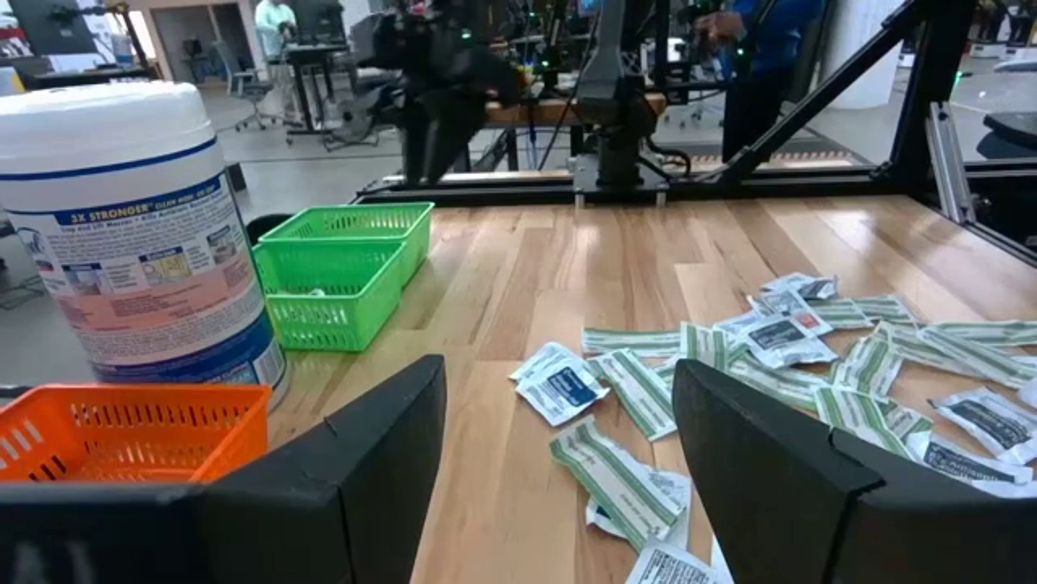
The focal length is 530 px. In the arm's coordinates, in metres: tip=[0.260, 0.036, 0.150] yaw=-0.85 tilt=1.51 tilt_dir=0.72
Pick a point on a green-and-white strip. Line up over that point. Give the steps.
Green-and-white strip: at (603, 464)
Spot straight below the gripper: below the picture
Error right in the picture ~ 0.025 m
Error up in the picture ~ 0.147 m
Picture right, in the arm's axes = (cos(yaw), sin(yaw)) = (cos(-0.85), sin(-0.85)) = (0.660, -0.751)
Picture up, in the arm's axes = (-sin(yaw), cos(yaw)) = (0.751, 0.660)
Move = error right * picture right + error up * picture up = 0.025 * (0.660, -0.751) + 0.147 * (0.751, 0.660) = (0.127, 0.078) m
New position = tip + move = (0.260, 0.036) + (0.127, 0.078) = (0.387, 0.114) m
Distance to move = sqrt(0.127**2 + 0.078**2) = 0.149 m
Lined up before the move (within 0.02 m)? 0.149 >= 0.02, so no
